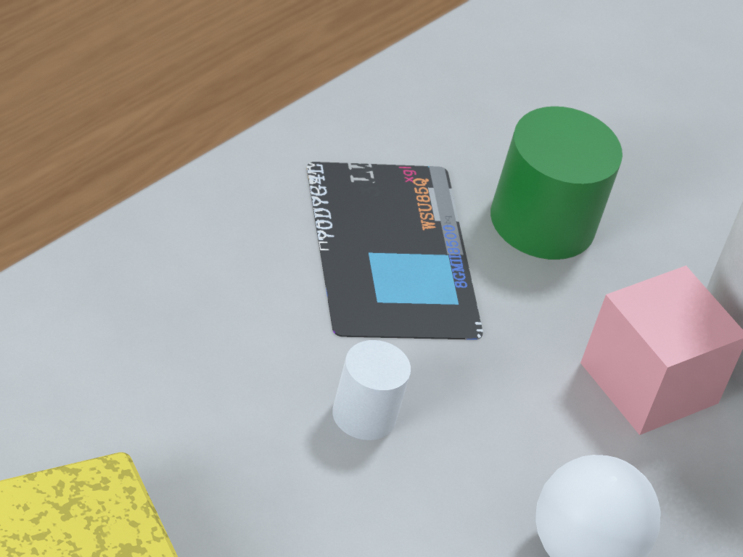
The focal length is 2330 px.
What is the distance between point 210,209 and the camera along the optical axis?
83.9cm

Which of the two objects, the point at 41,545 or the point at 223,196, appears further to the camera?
the point at 223,196

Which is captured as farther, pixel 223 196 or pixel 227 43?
pixel 227 43

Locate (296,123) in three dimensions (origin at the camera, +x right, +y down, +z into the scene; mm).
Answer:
(-28, -58, 878)

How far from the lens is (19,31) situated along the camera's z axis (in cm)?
223.0

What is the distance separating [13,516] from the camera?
0.700m

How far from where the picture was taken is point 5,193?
2.080 metres

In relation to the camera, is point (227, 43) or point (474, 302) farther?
point (227, 43)

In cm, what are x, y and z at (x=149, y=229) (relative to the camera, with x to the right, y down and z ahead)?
(-7.9, -1.7, 82.6)

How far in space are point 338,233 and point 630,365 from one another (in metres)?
0.120

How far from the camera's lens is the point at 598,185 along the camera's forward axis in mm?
829

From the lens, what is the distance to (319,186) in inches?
33.71

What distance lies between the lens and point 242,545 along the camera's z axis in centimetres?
73.9

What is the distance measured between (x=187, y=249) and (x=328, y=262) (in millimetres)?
50

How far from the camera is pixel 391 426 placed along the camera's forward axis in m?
0.779

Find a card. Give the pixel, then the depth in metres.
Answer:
(392, 252), 0.840 metres

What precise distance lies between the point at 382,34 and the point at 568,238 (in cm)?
149.8

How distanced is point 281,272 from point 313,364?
0.142 feet
